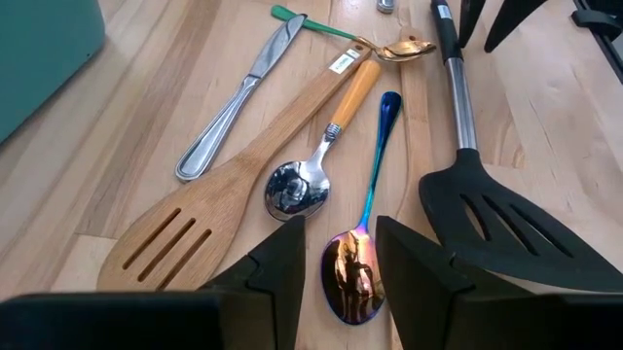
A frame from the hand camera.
Question: Should the gripper move to the right or to the left in order to line up with the table knife at (x=229, y=108)?
Answer: left

Question: In which horizontal direction in the image should the gripper be moved to increase its clearance from the wooden slotted spatula at (x=225, y=195)?
Answer: right

Question: On the screen, to get to the wooden slotted spatula at (x=225, y=195), which vertical direction does the table knife at (x=229, y=108) need to take?
Answer: down

